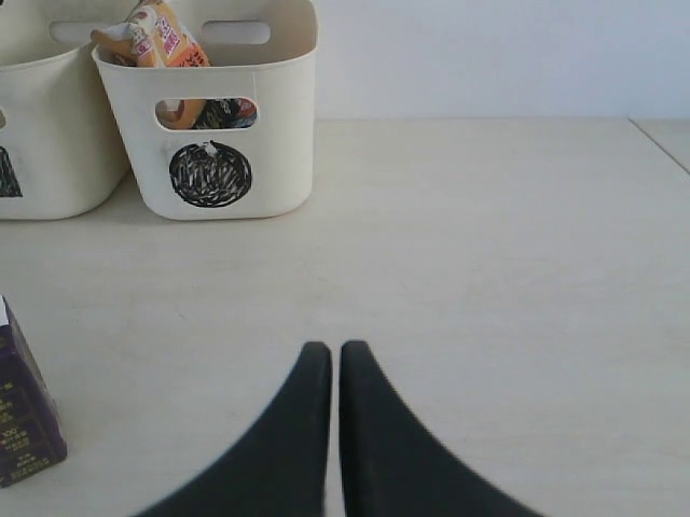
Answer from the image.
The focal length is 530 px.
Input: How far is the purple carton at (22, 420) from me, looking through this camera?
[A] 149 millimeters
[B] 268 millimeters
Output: [B] 268 millimeters
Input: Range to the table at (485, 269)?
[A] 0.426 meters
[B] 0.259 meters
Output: [A] 0.426 meters
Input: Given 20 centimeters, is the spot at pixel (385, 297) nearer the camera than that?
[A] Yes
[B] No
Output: [B] No
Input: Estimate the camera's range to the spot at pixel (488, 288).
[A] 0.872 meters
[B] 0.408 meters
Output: [B] 0.408 meters
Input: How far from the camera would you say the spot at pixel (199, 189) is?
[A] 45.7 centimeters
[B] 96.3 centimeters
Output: [A] 45.7 centimeters
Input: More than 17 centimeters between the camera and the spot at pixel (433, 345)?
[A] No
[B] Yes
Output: [B] Yes
